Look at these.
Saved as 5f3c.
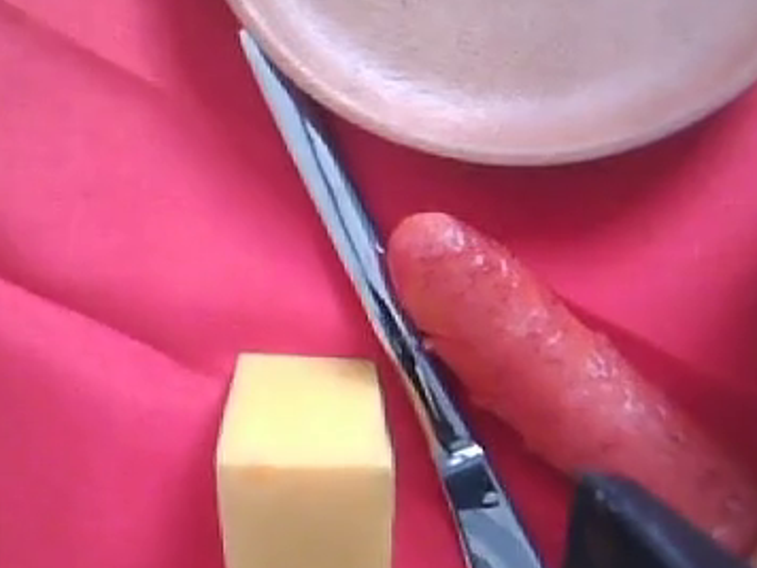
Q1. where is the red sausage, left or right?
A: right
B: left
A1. A: right

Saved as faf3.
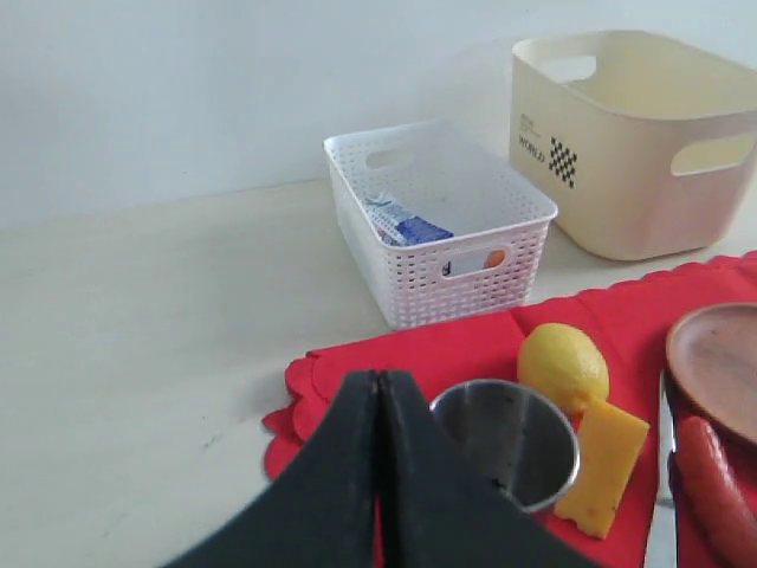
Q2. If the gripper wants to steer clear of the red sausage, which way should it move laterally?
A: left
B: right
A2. A: left

